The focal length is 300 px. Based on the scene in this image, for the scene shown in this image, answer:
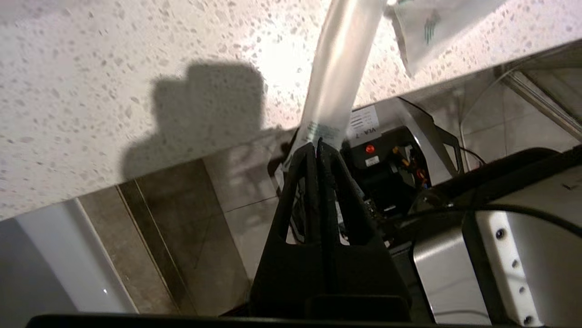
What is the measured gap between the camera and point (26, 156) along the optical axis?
7.57 inches

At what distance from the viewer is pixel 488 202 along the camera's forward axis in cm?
29.6

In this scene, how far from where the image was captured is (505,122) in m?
1.266

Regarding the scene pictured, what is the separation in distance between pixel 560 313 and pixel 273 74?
0.334m

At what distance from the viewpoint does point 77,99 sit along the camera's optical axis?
0.188 meters

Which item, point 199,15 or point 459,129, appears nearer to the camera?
point 199,15

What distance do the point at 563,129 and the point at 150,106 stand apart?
171.7 centimetres

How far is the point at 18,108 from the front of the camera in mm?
184

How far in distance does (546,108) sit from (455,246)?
138.9cm

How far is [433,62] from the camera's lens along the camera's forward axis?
21.4 centimetres

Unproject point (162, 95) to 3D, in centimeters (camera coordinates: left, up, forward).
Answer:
(8.5, 4.6, 19.4)

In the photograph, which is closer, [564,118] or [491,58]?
[491,58]

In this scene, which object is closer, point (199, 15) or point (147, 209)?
point (199, 15)

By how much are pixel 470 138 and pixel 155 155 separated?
1.359m

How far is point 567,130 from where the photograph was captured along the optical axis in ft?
4.250

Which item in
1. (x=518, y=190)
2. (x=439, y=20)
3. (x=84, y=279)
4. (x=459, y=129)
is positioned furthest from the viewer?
(x=459, y=129)

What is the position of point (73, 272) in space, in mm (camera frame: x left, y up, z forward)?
(343, -167, 458)

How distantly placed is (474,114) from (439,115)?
0.159m

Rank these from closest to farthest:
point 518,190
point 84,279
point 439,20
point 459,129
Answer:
point 439,20 < point 518,190 < point 84,279 < point 459,129

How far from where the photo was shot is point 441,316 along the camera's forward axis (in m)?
0.277

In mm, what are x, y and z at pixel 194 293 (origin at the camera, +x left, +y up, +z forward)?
(218, -285, 655)

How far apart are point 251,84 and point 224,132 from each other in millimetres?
38

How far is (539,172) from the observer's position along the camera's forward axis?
32.0 cm
